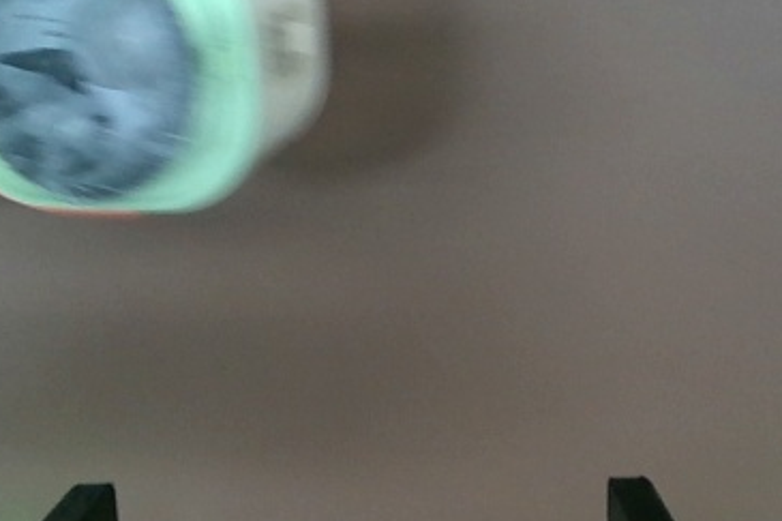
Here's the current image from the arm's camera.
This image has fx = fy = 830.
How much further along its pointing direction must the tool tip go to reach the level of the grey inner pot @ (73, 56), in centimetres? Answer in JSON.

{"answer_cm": 25.3}

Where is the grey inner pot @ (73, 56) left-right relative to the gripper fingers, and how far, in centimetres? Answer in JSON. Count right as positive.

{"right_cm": -16.0}

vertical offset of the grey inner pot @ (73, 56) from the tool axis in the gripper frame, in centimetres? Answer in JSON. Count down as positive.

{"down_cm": -8.4}

